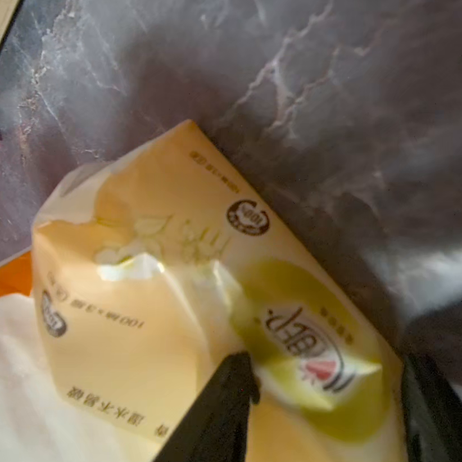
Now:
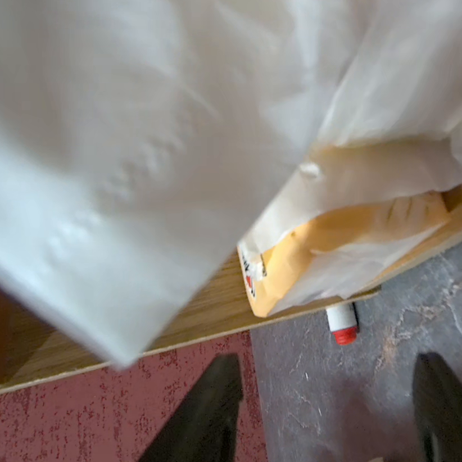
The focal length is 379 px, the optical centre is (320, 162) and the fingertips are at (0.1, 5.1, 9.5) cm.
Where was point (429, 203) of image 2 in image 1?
out of view
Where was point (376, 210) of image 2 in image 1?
out of view
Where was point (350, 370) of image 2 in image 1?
[11, 175]
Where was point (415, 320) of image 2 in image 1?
[27, 114]
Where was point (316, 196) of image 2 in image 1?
out of view
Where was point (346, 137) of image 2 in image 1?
out of view
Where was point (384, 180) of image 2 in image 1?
out of view
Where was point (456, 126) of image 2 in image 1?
out of view
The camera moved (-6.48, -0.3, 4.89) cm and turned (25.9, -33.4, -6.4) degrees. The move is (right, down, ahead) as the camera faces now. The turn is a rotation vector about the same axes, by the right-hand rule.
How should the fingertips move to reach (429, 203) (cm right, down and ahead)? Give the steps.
Match in image 1: out of view, so can't triangulate
Depth by eye ≈ 11.2 cm
Right of the camera = (x - centre x) · depth / focal length = (429 - 320) · 11.2 / 379 = 3.2 cm
Down from the camera = (y - centre y) · depth / focal length = (203 - 162) · 11.2 / 379 = 1.2 cm
Offset = (right, down, depth) - fingertips = (3.2, 1.2, 11.2) - (0.1, 5.1, 9.5) = (3.1, -3.9, 1.7) cm
Is that point where the fingertips would close? no
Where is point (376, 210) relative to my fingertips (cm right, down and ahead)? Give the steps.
Match in image 1: out of view, so can't triangulate
Depth by eye ≈ 10.3 cm
Right of the camera = (x - centre x) · depth / focal length = (376 - 320) · 10.3 / 379 = 1.5 cm
Down from the camera = (y - centre y) · depth / focal length = (210 - 162) · 10.3 / 379 = 1.3 cm
Offset = (right, down, depth) - fingertips = (1.5, 1.3, 10.3) - (0.1, 5.1, 9.5) = (1.4, -3.8, 0.8) cm
Is that point where the fingertips would close? no
